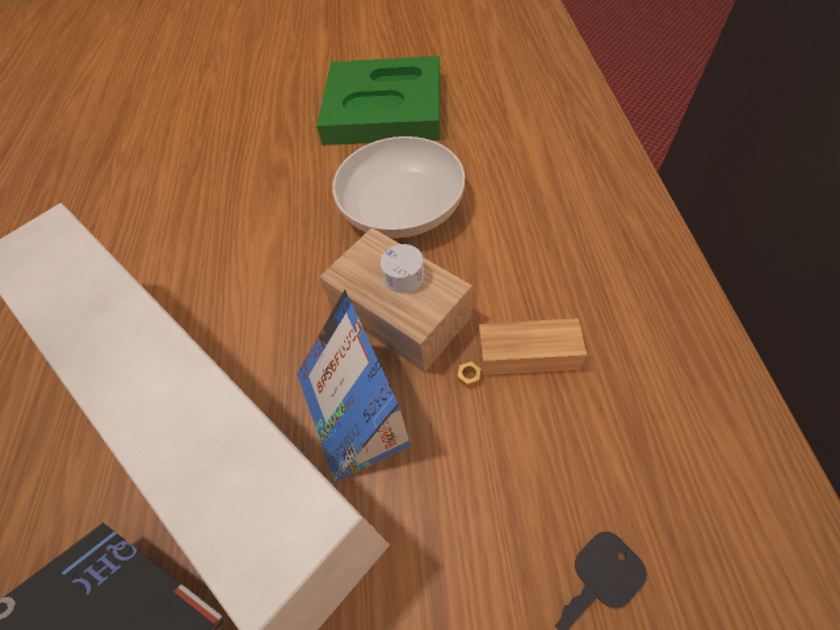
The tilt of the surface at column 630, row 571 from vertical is 90°.
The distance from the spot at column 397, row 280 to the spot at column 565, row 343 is 103 mm.
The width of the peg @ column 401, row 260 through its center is 25 mm.
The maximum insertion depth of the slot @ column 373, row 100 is 5 mm.
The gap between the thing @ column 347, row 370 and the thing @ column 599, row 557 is 99 mm.
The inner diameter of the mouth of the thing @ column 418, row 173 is 94 mm.
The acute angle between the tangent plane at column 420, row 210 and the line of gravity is 90°.
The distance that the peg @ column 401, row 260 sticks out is 15 mm.
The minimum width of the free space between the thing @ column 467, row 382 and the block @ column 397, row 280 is 16 mm.
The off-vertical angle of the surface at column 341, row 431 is 37°.
